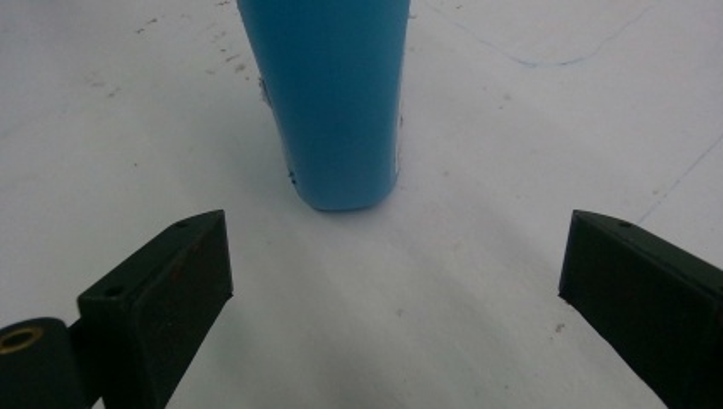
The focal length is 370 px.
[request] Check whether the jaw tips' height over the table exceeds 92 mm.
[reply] no
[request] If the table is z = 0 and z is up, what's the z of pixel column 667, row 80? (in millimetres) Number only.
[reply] 0
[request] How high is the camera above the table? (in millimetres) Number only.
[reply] 139
